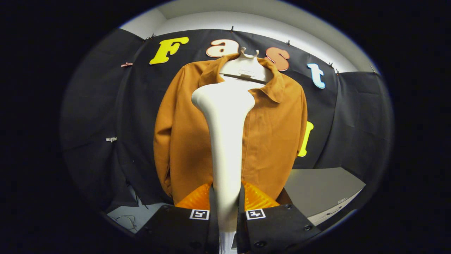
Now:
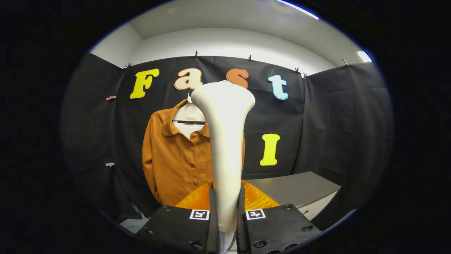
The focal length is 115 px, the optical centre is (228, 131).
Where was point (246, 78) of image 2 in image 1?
[286, 58]
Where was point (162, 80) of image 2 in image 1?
[192, 47]
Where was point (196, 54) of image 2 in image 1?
[232, 29]
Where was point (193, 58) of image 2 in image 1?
[229, 31]
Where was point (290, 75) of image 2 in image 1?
[325, 67]
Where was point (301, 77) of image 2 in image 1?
[334, 72]
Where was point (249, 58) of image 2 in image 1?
[288, 42]
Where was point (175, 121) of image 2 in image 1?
[221, 74]
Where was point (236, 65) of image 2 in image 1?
[275, 45]
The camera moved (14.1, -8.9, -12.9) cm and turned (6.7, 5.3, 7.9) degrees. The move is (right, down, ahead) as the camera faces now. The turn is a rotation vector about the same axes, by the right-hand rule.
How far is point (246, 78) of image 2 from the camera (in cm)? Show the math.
Same point in image 1: (286, 58)
Lens distortion: too large to triangulate
Estimated depth: about 83.7 cm
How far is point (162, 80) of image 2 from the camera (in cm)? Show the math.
Same point in image 1: (192, 47)
Lens distortion: too large to triangulate
Estimated depth: about 75.2 cm
